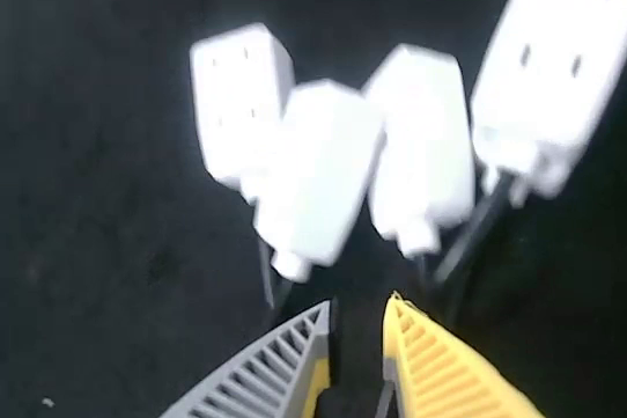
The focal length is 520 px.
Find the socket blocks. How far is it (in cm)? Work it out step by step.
Pixel: (421, 147)
Endpoints: (415, 47), (424, 253)
Apparent size = √((424 − 415)² + (253 − 47)²) = 206 px
Physical size ≈ 5.8 cm
Depth = focal length × physical size ÷ apparent size = 520 × 5.8 ÷ 206 = 14.6 cm
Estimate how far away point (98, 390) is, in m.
0.181
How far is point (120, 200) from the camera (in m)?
0.203
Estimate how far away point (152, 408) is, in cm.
17.3
